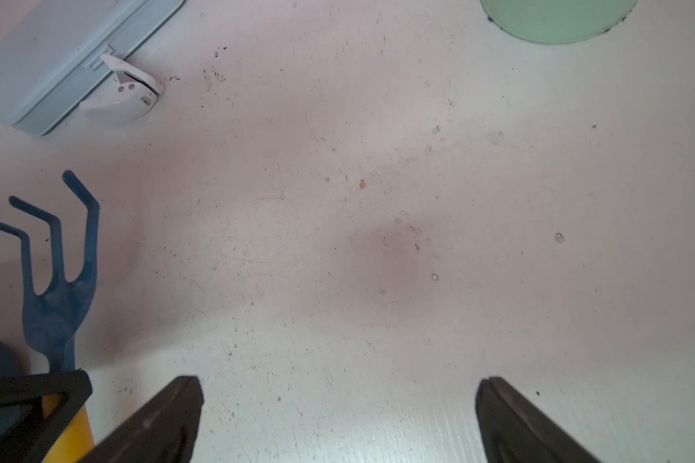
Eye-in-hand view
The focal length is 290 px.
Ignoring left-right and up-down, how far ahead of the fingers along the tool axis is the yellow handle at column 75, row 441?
34 millimeters
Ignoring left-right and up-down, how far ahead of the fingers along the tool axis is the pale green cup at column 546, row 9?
161 millimeters
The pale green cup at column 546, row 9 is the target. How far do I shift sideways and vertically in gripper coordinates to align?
128 millimeters right, 125 millimeters up
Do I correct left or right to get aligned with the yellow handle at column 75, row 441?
left
